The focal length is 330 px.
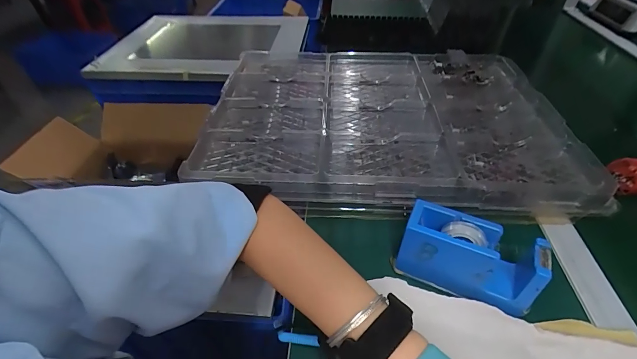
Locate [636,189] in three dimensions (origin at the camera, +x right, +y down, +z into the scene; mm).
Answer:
(434, 13, 450)

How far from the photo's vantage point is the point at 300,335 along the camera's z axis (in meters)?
0.316

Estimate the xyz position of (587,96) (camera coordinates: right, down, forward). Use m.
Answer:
(0.847, -0.260, 1.040)

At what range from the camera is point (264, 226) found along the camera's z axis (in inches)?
10.77

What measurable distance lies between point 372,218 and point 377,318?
8.20 inches

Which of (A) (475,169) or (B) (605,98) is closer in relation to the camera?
(A) (475,169)

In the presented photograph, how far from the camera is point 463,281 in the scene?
0.335 metres

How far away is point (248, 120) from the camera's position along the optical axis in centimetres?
54.8

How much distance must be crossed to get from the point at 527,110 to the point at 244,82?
49.7 centimetres

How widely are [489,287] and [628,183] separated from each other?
29.7 centimetres

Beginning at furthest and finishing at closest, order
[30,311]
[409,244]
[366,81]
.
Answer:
[366,81] > [409,244] > [30,311]

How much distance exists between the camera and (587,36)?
968mm

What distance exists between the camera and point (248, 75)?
0.623 metres

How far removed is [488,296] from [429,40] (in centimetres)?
72.3

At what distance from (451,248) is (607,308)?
22.5 centimetres

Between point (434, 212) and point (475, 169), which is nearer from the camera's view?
point (434, 212)

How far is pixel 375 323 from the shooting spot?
0.752 feet

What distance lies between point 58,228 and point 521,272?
39.7 cm

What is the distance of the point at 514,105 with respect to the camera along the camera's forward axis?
549 millimetres

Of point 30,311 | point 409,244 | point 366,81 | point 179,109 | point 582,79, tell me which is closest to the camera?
point 30,311

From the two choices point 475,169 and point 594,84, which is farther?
point 594,84

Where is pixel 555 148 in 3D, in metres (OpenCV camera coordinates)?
(0.342, -0.044, 0.476)

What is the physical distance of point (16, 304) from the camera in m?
0.185
